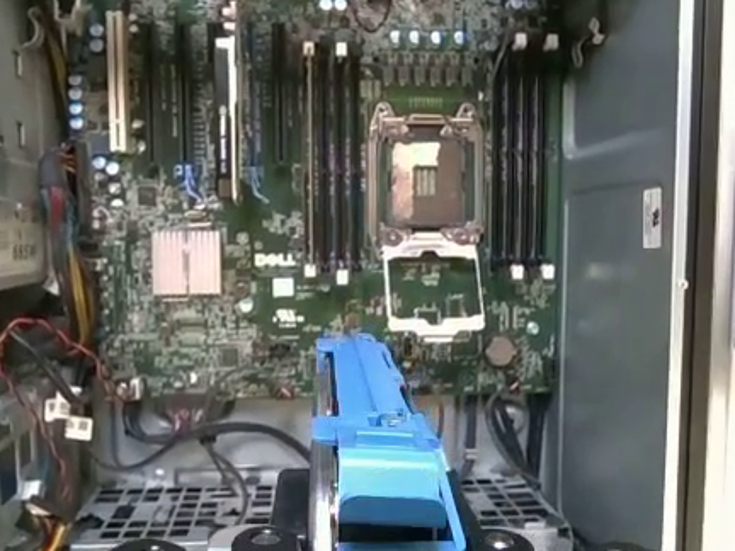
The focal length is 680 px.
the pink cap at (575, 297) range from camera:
not visible
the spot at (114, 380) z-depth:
428 mm
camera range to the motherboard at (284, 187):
434 mm
